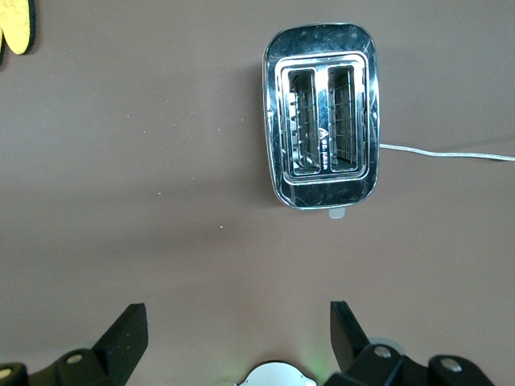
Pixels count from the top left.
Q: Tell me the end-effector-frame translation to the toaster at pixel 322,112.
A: right 9.7 centimeters, then up 13.8 centimeters, then forward 26.9 centimeters
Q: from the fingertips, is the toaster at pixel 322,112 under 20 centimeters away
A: no
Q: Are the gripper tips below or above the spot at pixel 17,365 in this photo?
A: above
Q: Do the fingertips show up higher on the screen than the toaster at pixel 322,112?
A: no
